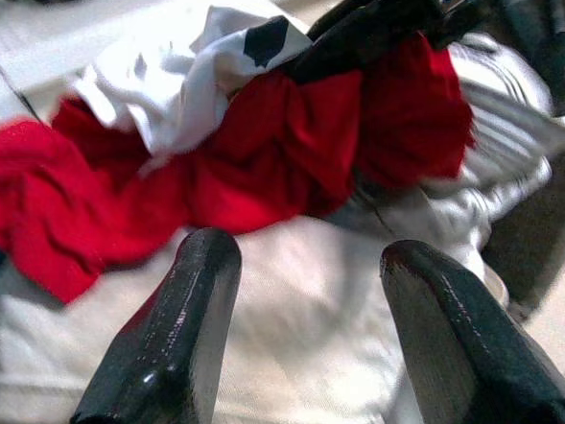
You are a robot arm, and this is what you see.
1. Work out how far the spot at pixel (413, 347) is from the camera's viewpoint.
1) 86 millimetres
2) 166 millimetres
1
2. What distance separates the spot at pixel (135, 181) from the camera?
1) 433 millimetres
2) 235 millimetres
2
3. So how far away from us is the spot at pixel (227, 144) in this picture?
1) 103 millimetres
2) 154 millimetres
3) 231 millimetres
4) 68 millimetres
3
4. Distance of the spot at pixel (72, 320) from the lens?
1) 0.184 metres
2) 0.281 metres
1
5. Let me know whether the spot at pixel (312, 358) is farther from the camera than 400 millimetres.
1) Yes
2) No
2
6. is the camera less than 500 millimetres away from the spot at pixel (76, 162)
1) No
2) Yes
2
